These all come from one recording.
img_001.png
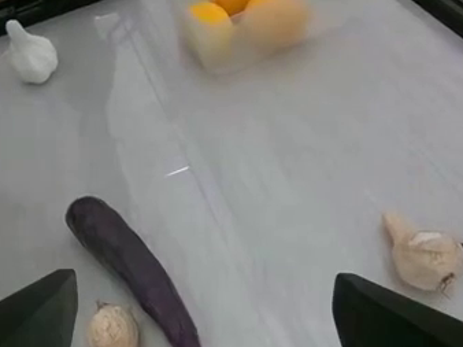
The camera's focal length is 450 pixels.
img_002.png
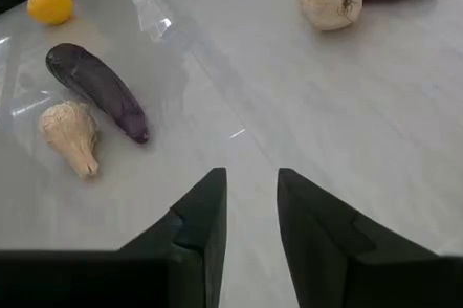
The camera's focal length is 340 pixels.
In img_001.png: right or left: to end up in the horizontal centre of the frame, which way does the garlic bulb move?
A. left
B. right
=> A. left
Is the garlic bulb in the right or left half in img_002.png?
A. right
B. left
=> B. left
